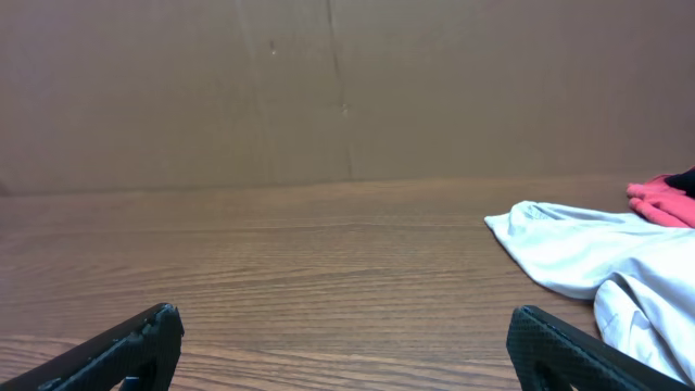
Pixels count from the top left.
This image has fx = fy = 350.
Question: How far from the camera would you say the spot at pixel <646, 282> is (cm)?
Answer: 29.6

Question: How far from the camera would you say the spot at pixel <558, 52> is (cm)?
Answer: 50.1

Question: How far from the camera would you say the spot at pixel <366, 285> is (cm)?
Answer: 38.6

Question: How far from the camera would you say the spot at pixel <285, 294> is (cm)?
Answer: 38.7

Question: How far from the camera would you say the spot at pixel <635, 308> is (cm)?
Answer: 27.1

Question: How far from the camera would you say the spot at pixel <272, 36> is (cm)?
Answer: 55.4

